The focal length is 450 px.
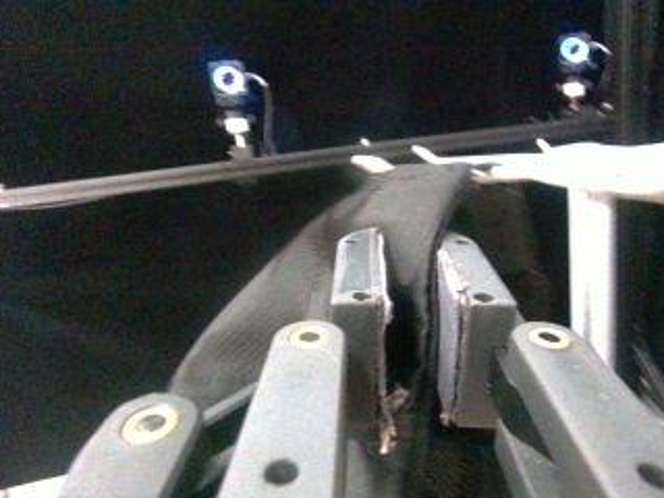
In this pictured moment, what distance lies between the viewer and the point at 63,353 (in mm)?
1243

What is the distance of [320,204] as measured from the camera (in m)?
1.240

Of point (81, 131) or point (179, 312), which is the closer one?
point (81, 131)

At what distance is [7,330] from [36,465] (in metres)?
0.413

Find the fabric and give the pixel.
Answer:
(407, 218)

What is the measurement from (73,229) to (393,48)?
941mm

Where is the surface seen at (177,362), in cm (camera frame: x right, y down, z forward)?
(-43.3, 31.9, 129.7)

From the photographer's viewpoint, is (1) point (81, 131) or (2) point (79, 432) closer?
(1) point (81, 131)

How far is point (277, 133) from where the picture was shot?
1.181 m

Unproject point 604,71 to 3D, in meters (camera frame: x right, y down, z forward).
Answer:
(0.793, -0.517, 1.257)

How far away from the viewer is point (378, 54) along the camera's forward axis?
3.872 feet

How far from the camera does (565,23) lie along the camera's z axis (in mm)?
1239

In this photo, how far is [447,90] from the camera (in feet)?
4.031

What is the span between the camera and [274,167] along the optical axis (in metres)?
1.141

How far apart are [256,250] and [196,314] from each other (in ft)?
0.808

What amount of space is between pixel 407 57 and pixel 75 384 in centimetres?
126.6

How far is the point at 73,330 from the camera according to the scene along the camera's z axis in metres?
1.232
